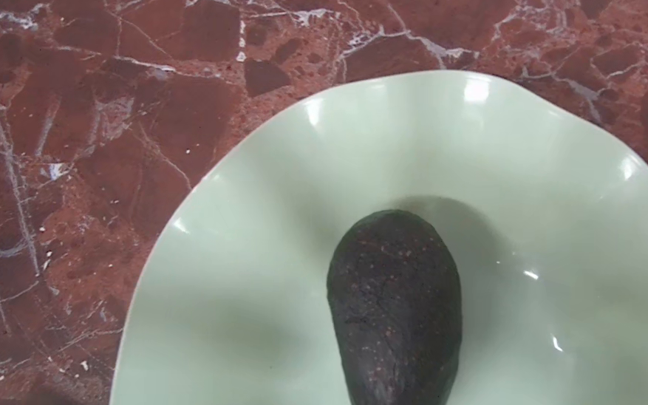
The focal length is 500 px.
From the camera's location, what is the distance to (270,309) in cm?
24.2

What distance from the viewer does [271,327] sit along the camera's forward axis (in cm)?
24.1

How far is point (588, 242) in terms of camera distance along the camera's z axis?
189 mm

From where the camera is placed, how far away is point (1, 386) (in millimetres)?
304

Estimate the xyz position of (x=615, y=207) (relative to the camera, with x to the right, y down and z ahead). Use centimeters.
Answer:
(11.5, 0.2, 17.7)

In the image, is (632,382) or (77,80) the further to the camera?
(77,80)

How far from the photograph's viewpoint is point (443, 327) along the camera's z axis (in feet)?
0.63

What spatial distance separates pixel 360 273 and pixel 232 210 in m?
0.06

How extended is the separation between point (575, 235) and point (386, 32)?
168 mm

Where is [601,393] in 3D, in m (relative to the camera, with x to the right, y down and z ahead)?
(0.114, 0.075, 0.184)

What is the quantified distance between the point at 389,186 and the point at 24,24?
0.28 metres

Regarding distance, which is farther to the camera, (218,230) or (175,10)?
(175,10)

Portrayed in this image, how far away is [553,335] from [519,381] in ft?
0.08

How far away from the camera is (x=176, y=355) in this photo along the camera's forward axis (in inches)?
8.59

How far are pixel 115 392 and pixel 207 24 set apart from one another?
8.57 inches

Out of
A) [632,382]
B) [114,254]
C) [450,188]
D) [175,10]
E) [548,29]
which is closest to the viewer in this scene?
[632,382]

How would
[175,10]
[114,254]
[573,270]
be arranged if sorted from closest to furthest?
[573,270] < [114,254] < [175,10]

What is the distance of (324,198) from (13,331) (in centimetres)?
18.7

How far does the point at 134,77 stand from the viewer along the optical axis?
347 mm

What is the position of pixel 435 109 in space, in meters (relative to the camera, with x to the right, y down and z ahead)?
(0.049, -0.038, 0.213)

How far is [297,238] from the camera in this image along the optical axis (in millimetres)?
241

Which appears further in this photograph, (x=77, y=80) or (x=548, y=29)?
(x=77, y=80)

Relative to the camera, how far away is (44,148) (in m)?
0.35
